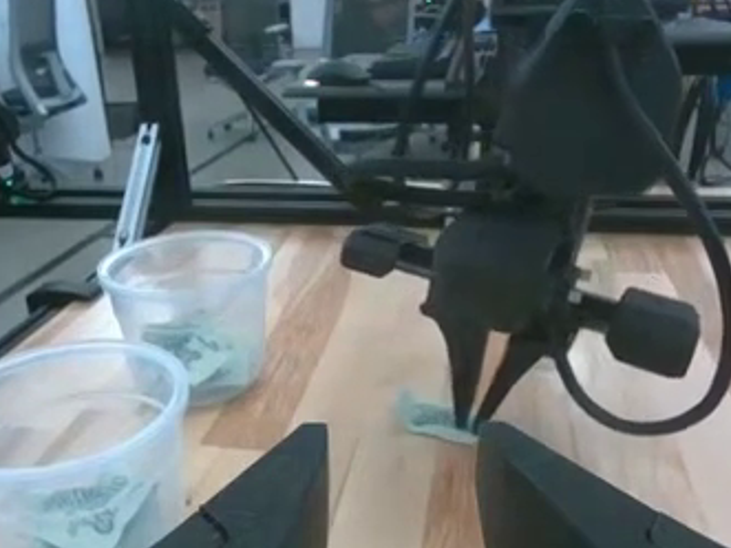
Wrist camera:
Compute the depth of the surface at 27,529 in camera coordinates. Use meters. 0.257 m
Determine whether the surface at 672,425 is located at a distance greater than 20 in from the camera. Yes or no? No
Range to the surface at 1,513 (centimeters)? 25.3 cm
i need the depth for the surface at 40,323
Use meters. 0.563 m
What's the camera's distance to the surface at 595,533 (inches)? 2.7 in
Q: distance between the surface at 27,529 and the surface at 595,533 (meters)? 0.251 m
